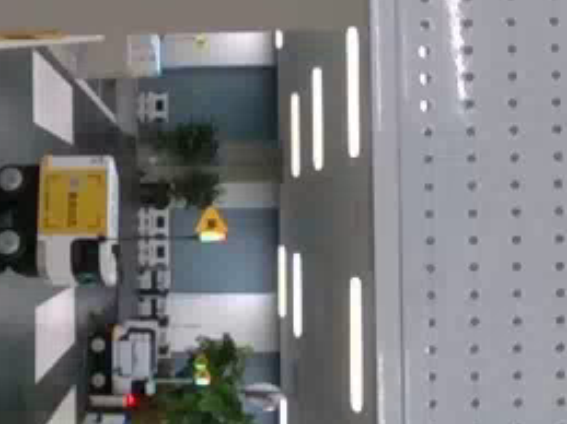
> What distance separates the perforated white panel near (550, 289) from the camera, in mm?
about 542 millimeters
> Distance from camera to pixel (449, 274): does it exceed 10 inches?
yep
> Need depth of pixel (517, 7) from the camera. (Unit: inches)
about 21.2 inches
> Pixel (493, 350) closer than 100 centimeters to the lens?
yep
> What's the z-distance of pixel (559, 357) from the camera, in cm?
about 54.4 centimeters
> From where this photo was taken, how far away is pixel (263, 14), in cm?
about 212.3 centimeters
